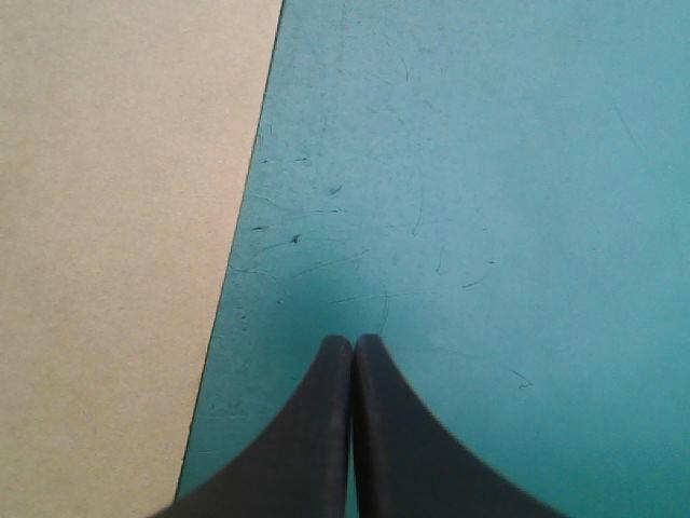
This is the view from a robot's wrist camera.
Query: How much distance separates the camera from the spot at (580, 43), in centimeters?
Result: It's 29.0 cm away.
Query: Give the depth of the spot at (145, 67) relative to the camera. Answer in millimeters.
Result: About 272 mm.
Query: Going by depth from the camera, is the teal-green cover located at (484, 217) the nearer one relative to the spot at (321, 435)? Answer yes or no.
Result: No.
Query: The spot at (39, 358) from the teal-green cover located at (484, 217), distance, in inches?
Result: About 9.1 in.
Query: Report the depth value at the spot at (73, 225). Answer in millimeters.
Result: About 264 mm.
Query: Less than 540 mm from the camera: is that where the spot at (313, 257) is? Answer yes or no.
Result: Yes.
